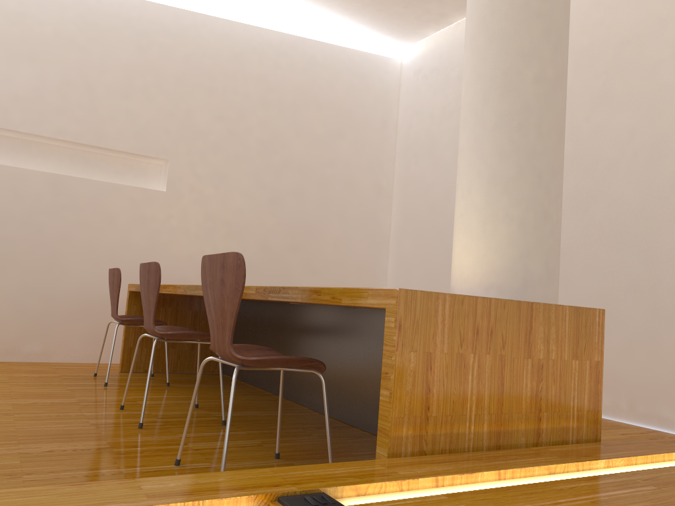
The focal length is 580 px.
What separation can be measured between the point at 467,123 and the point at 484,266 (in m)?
0.61

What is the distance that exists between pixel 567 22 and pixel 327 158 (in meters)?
3.28

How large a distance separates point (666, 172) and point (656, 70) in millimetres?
654

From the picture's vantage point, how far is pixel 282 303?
3.59 metres

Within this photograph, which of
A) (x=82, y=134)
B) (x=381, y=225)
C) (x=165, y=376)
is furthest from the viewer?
(x=381, y=225)

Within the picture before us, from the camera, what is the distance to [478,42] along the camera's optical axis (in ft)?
7.84

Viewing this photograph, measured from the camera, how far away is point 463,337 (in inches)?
57.0

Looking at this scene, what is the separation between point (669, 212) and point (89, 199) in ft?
13.0

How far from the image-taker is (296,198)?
532 cm

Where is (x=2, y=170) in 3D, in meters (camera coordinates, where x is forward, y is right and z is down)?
(4.15, -2.38, -0.58)

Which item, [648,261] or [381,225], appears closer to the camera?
[648,261]

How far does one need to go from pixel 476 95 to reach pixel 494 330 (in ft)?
3.97

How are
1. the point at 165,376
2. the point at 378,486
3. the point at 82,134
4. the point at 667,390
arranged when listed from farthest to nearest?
1. the point at 82,134
2. the point at 165,376
3. the point at 667,390
4. the point at 378,486

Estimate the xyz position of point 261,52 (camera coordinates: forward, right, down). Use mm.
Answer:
(5203, -678, -1787)

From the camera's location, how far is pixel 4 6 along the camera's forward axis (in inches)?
165

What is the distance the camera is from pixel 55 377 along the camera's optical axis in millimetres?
3556

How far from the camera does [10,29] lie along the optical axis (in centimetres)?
421

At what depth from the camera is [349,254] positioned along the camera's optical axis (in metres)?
5.58

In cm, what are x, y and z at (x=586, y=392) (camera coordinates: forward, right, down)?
(167, 71, 40)

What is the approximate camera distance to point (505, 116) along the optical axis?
2.27m

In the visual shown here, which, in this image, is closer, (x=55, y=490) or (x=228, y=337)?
(x=55, y=490)

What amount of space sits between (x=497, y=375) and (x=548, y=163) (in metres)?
1.09

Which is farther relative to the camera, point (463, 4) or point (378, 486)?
point (463, 4)
